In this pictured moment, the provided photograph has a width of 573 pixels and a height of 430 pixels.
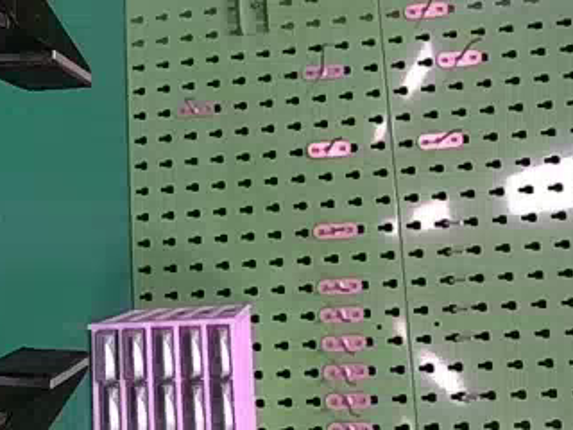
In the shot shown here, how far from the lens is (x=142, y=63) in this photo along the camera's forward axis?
0.751 m

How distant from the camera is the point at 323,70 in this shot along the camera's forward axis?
0.731m

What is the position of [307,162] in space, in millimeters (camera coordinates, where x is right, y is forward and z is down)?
(37, 720, -98)

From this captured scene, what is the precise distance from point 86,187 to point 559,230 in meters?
0.795

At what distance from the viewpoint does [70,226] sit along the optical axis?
1.772 ft

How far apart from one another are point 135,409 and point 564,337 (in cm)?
71.1

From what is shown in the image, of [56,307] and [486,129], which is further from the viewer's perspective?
[486,129]

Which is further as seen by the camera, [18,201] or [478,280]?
[478,280]

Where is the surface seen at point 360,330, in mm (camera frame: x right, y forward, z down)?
(131, 691, 205)

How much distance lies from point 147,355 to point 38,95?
38.5 centimetres

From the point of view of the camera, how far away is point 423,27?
73.2 cm

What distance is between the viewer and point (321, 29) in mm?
741

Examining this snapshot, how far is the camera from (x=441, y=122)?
0.715 metres

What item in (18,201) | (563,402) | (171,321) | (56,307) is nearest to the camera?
(18,201)

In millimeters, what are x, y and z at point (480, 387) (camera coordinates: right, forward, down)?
(334, 674, 298)

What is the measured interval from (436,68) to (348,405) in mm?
629

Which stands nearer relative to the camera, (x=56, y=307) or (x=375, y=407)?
(x=56, y=307)

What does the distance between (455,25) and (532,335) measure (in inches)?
22.51

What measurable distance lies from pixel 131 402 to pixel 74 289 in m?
0.184

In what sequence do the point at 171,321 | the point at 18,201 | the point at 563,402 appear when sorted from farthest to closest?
the point at 563,402 > the point at 171,321 > the point at 18,201

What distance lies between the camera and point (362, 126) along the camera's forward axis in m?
0.720

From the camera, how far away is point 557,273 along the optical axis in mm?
693

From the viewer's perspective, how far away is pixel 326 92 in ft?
2.392
